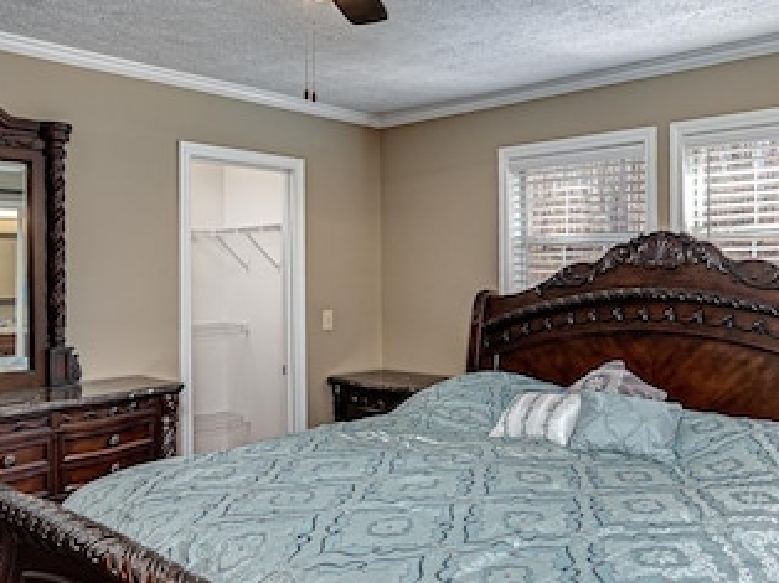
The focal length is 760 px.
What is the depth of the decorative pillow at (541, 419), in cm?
307.4
